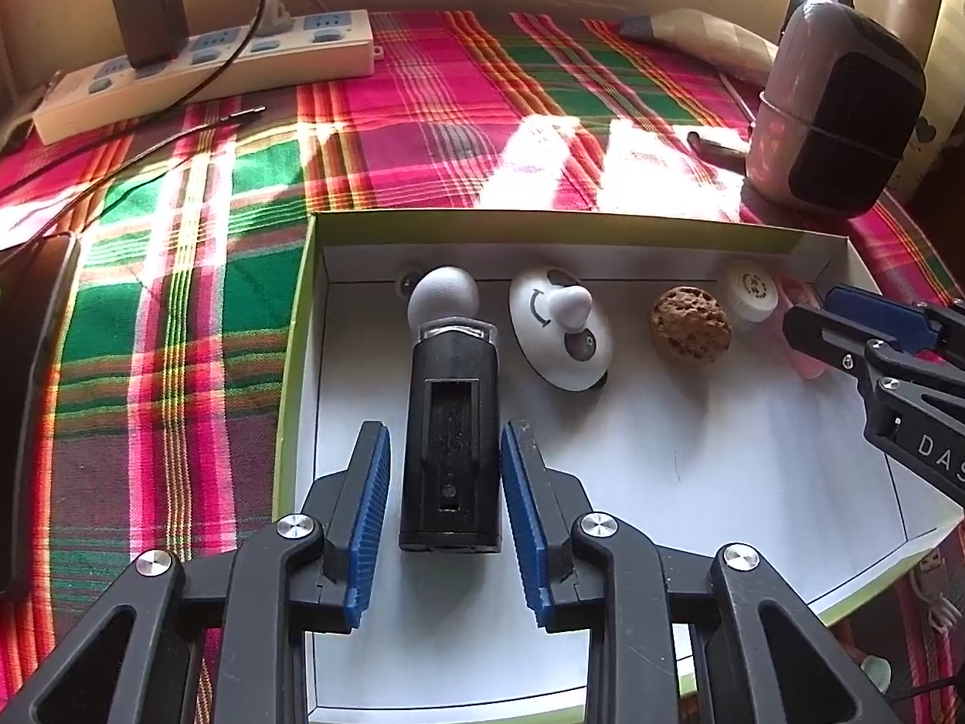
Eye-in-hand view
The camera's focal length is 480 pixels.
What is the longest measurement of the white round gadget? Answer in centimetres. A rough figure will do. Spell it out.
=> four centimetres
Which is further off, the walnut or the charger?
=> the charger
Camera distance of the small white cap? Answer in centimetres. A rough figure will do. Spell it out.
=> sixteen centimetres
